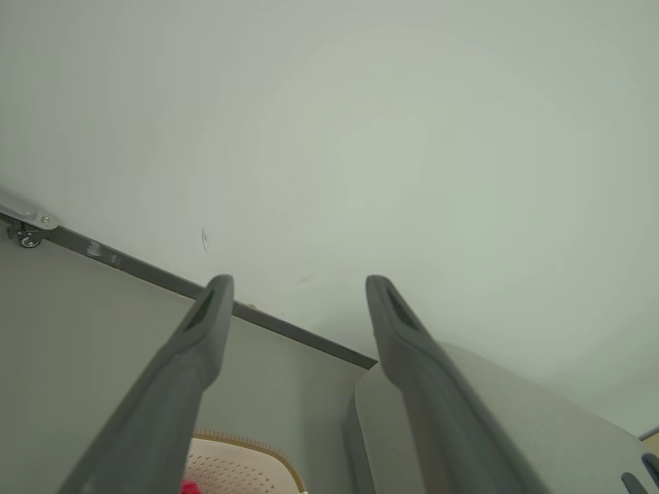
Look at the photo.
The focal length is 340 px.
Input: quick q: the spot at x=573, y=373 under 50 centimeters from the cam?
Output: nope
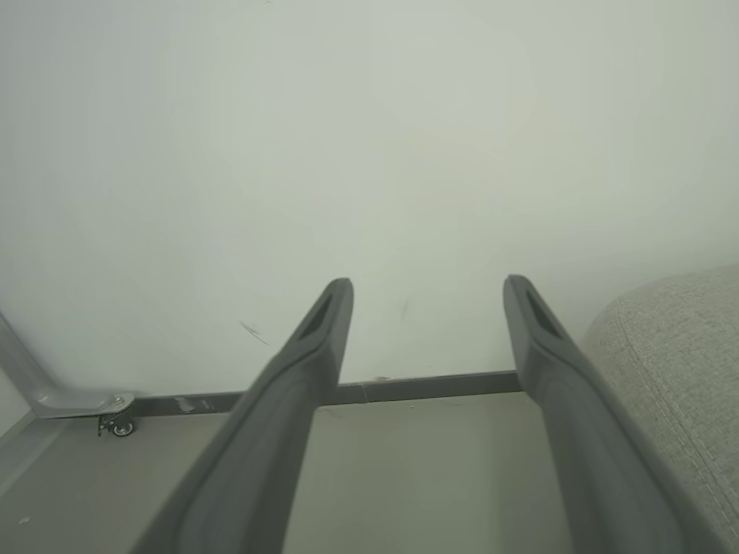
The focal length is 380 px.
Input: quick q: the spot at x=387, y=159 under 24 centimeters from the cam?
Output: nope
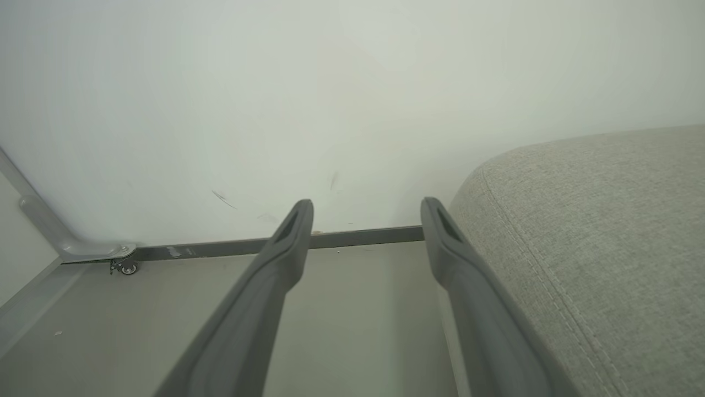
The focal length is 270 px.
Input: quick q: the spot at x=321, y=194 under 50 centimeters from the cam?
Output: nope
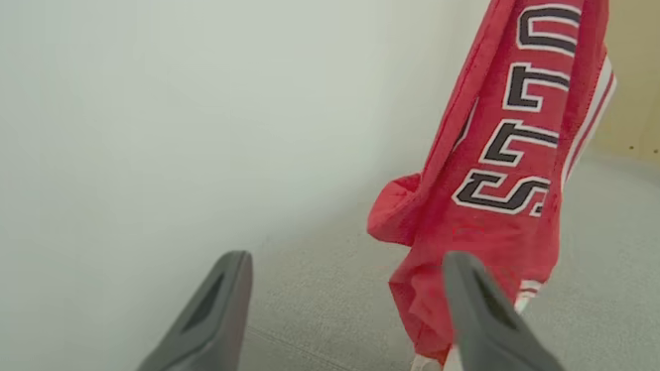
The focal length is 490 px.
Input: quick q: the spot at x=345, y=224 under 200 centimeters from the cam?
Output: yep
